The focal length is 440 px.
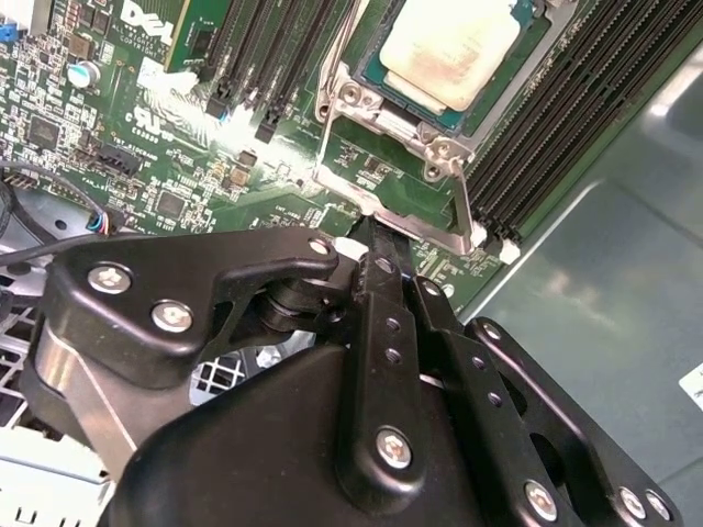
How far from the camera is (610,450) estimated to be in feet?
0.302

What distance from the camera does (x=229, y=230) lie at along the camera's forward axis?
0.704 feet

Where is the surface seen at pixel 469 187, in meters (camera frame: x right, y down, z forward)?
(0.055, -0.034, 0.201)

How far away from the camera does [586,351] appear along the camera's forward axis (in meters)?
0.166

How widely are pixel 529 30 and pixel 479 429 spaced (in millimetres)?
159

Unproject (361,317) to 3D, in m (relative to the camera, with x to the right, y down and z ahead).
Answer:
(0.003, 0.012, 0.092)

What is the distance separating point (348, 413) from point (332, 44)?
0.149m

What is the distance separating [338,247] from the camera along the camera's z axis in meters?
0.135

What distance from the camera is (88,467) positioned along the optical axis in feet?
0.610

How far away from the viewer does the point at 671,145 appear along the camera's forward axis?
6.69 inches

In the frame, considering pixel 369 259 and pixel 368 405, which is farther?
pixel 369 259

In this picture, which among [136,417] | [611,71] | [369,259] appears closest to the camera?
[136,417]

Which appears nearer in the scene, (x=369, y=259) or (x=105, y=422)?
(x=105, y=422)

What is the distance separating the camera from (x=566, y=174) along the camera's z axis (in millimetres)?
200

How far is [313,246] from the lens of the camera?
11.9 centimetres

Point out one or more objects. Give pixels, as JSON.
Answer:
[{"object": "cpu cover", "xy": [435, 223]}]

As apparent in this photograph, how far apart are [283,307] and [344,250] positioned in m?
0.032

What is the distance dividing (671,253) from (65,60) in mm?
239
